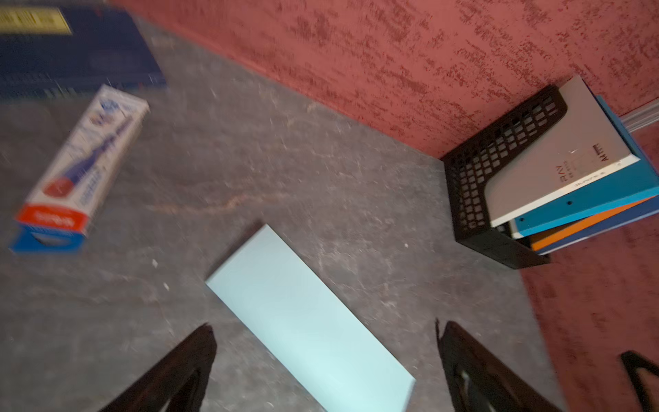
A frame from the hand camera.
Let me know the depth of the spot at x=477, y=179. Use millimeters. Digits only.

590

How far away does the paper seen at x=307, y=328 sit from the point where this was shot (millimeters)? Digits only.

311

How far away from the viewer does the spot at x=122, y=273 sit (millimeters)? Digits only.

252

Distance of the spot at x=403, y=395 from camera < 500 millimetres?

Yes

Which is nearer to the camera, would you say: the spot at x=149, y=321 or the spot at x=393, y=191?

spot at x=149, y=321

